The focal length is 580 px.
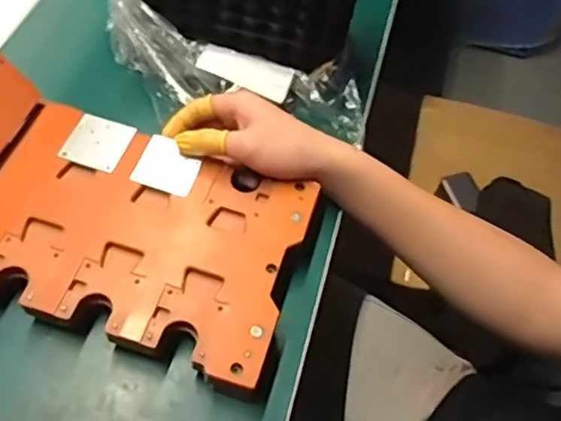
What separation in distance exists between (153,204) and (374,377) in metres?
0.301

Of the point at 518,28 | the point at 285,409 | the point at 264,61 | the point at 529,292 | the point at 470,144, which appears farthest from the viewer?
the point at 518,28

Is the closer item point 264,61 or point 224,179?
point 224,179

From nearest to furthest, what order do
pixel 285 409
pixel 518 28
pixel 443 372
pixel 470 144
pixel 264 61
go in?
pixel 285 409 → pixel 264 61 → pixel 443 372 → pixel 470 144 → pixel 518 28

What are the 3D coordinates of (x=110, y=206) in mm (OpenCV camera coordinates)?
(-125, -3, 424)

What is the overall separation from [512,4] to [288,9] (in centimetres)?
124.9

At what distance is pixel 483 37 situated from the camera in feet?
5.250

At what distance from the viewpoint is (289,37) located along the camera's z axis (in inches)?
20.13

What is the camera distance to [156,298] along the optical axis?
15.30 inches

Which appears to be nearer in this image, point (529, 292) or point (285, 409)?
point (285, 409)

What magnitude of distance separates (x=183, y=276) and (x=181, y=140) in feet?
0.356

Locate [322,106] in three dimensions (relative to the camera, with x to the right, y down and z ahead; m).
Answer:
(0.038, -0.094, 0.522)

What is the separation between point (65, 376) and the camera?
38.8 centimetres

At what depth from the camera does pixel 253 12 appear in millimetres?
497

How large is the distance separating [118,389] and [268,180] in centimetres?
18.6

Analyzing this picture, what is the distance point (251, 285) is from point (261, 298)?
1.2 cm

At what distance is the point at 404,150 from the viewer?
1.162m

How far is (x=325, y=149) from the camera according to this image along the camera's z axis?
1.460 ft

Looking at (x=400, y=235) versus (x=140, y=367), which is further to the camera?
(x=400, y=235)

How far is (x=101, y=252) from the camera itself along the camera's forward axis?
1.325 feet

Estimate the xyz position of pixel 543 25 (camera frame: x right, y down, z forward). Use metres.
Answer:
(0.709, -0.500, 1.555)

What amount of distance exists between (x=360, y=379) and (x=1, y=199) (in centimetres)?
37.6

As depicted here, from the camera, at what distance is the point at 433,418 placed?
574 millimetres
